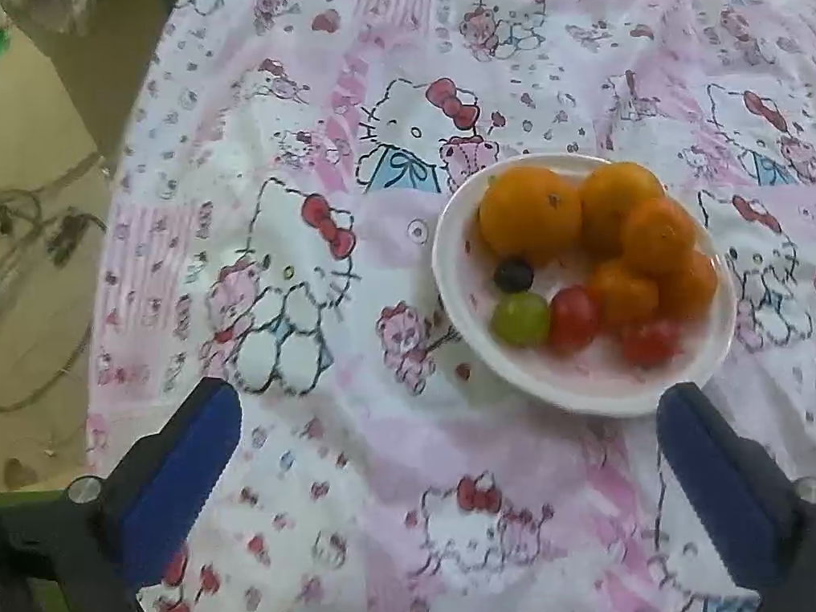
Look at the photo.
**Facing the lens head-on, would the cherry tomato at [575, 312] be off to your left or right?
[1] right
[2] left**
[2]

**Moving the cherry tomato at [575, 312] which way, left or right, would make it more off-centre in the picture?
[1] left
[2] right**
[2]

